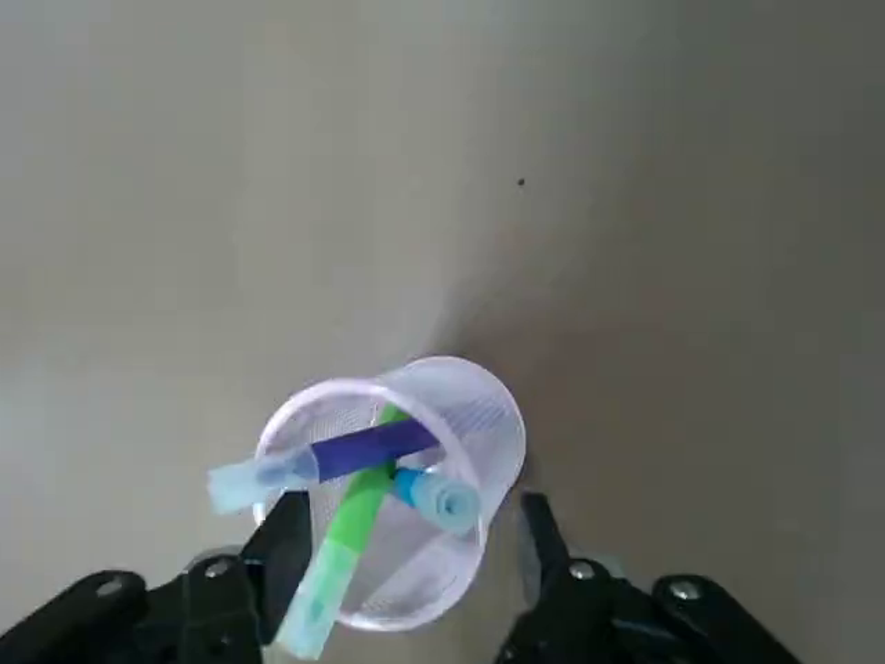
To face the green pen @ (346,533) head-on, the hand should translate three centimetres left and three centimetres down.
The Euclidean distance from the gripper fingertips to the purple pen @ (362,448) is six centimetres.
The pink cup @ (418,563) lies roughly six centimetres from the fingertips.
